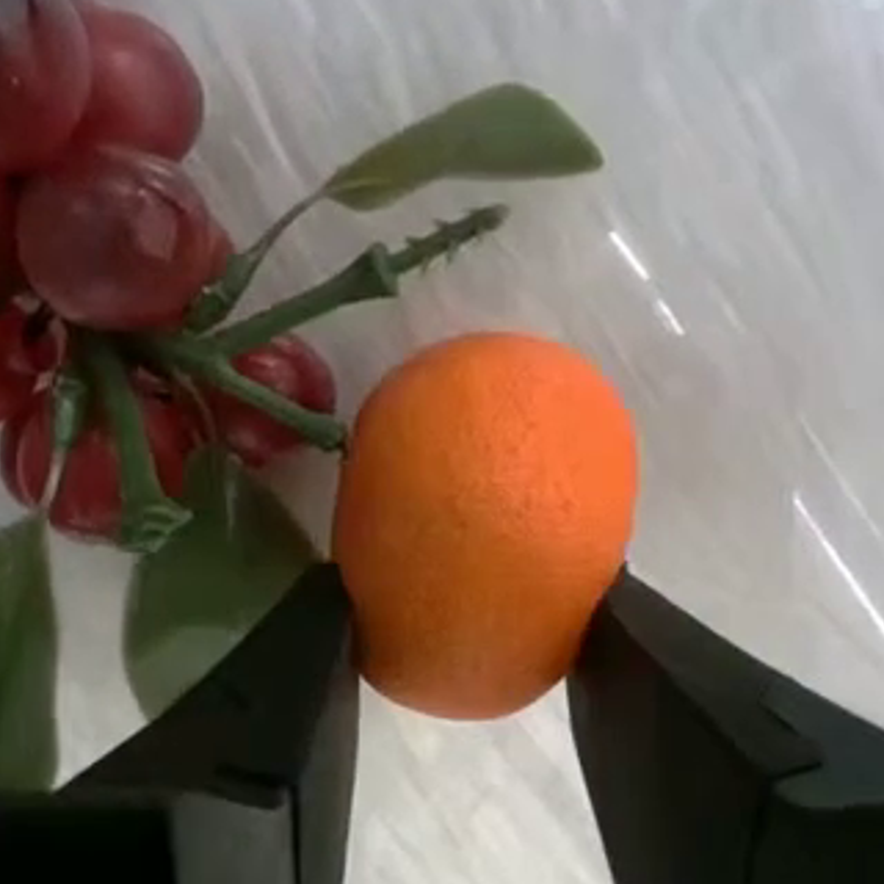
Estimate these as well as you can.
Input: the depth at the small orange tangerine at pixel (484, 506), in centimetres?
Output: 9 cm
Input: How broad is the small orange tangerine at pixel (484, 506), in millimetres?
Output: 31 mm
